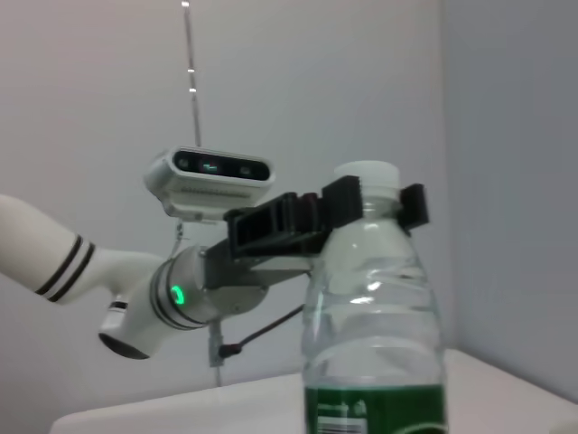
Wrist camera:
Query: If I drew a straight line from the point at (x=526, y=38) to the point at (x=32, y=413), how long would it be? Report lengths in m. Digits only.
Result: 0.798
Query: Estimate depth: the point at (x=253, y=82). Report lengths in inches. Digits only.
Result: 31.0
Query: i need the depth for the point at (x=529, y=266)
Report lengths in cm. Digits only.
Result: 71.2
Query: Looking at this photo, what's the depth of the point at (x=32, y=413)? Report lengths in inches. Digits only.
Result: 28.7
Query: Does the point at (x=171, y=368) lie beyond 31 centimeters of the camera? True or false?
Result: True.
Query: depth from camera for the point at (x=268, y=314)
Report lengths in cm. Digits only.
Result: 81.3
